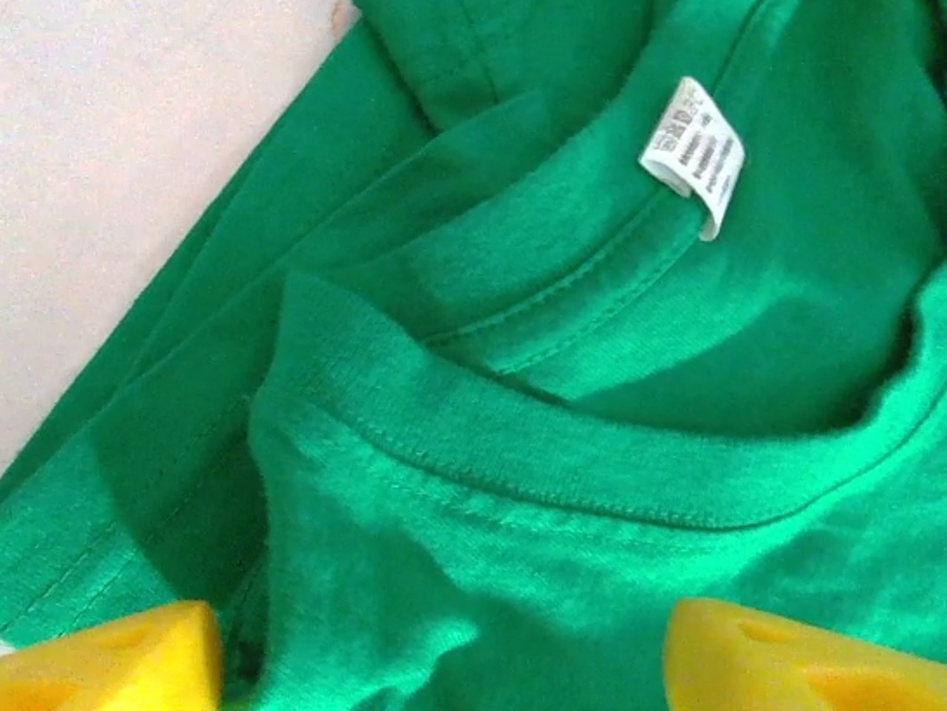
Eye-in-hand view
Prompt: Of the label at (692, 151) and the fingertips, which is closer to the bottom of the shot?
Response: The fingertips are closer to the bottom edge than the label at (692, 151).

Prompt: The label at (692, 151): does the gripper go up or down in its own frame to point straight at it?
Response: Shift up.

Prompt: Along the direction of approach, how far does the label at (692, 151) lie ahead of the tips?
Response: Estimated 6.7cm.

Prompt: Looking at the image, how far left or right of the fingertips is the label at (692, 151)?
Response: That's 4.8cm right.

